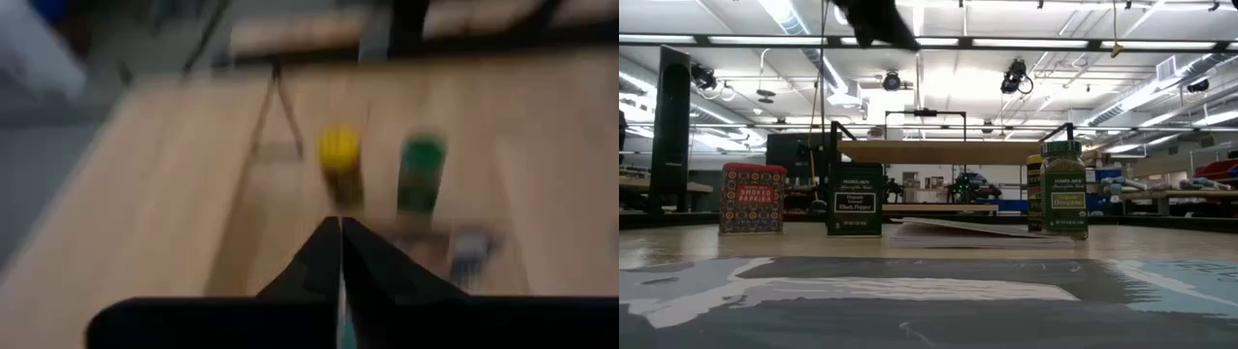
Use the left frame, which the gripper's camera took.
Point (328, 261) vs the yellow-lidded jar near (337, 150), which is nearer the lens? Reply in plain English.
Point (328, 261) is closest.
Point (485, 182) vs point (109, 254), which is nearer the lens? Reply in plain English.
Point (109, 254) is closest.
Point (94, 90) vs point (599, 201), which is nearer the lens? Reply in plain English.
Point (599, 201) is closest.
Point (154, 25) vs point (228, 232), which is nearer the lens? Reply in plain English.
Point (228, 232) is closest.
Can you measure point (109, 254) to the yellow-lidded jar near (337, 150)? Reply in plain English.
My estimate is 23.0 cm.
